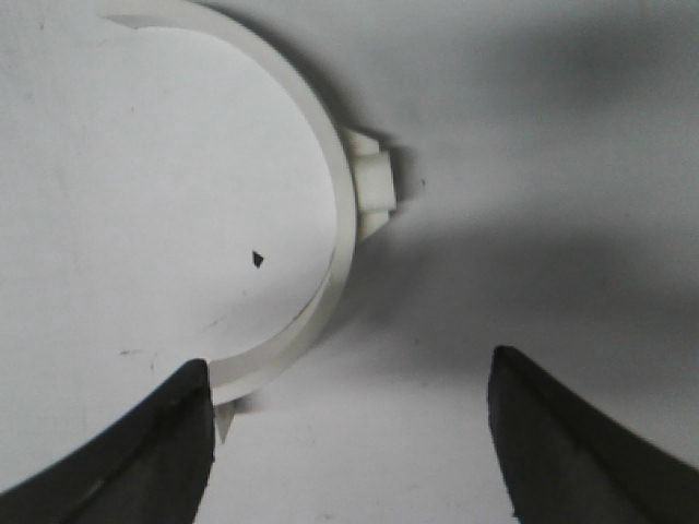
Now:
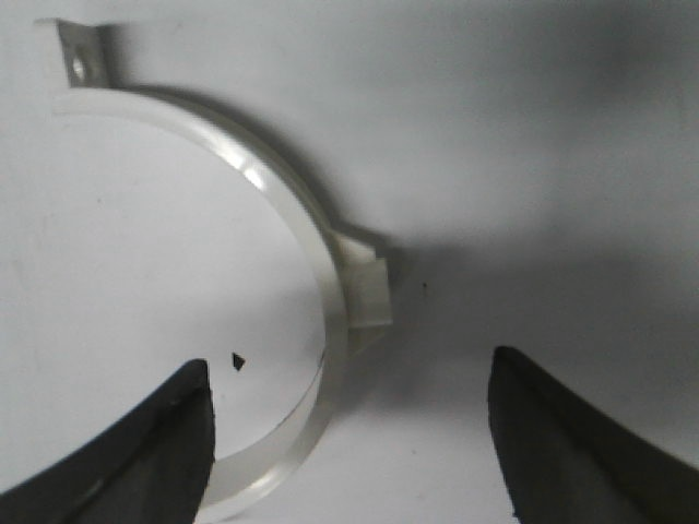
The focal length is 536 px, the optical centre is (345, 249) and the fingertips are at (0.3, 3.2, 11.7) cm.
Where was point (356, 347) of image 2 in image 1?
[362, 233]
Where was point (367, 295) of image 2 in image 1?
[373, 181]
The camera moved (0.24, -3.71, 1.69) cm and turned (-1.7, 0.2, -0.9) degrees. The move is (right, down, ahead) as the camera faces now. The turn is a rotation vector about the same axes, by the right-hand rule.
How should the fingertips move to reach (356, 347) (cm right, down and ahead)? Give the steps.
Match in image 1: (362, 233)
Lens distortion: small
With the camera's turn undone = (362, 233) rotated by (1.7, -0.2, 0.9) degrees = (361, 217)
Parallax in y = 217 - 347 = -130 px
Pixels from centre = 217 - 249 = -32 px
Depth = (focal length × move down - pixels from centre × move ahead) / parallax = (536 × (-3.71) - (-32) × 1.69) / (-130) = (-1988.56 - (-54.08)) / (-130) = -1934.48 / (-130) = 14.9 cm
Right of the camera = (x - centre x) × depth / focal length = (356 - 345) × 14.9 / 536 = 0.3 cm
Down from the camera = (y - centre y) × depth / focal length = (347 - 249) × 14.9 / 536 = 2.7 cm
Offset = (right, down, depth) - fingertips = (0.3, 2.7, 14.9) - (0.3, 3.2, 11.7) = (0.0, -0.5, 3.2) cm
Would closing now pinch that exact spot? no
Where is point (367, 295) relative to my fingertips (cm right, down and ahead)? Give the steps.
Match in image 1: (373, 181)
Lens distortion: small
With the camera's turn undone = (373, 181) rotated by (1.7, -0.2, 0.9) degrees = (372, 165)
Parallax in y = 165 - 295 = -130 px
Pixels from centre = 165 - 249 = -84 px
Depth = (focal length × move down - pixels from centre × move ahead) / parallax = (536 × (-3.71) - (-84) × 1.69) / (-130) = (-1988.56 - (-141.96)) / (-130) = -1846.6 / (-130) = 14.2 cm
Right of the camera = (x - centre x) × depth / focal length = (367 - 345) × 14.2 / 536 = 0.6 cm
Down from the camera = (y - centre y) × depth / focal length = (295 - 249) × 14.2 / 536 = 1.2 cm
Offset = (right, down, depth) - fingertips = (0.6, 1.2, 14.2) - (0.3, 3.2, 11.7) = (0.3, -2.0, 2.5) cm
Would closing now pinch that exact spot? no
